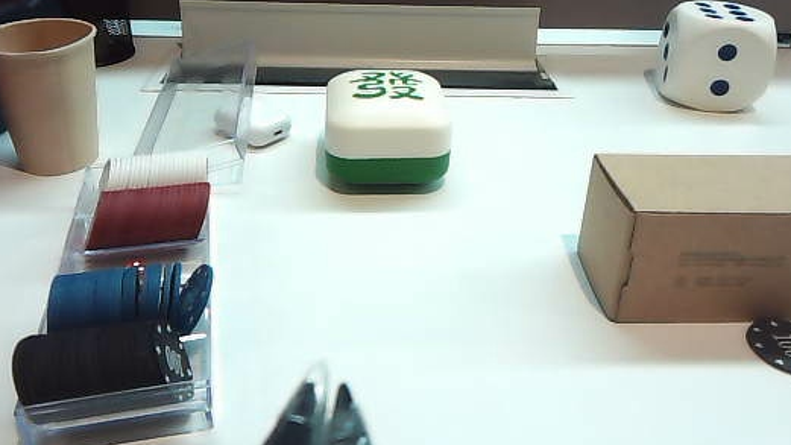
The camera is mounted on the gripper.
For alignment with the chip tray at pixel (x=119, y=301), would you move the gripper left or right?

Left.

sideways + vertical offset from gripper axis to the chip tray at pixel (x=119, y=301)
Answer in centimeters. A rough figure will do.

Left 11 cm, down 13 cm.

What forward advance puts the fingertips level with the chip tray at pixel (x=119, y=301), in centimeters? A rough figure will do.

17 cm.

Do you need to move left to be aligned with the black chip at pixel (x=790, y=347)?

No.

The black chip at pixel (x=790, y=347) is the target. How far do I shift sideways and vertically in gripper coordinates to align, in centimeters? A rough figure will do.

Right 21 cm, down 18 cm.

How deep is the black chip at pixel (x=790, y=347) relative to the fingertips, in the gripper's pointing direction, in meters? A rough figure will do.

0.19 m.

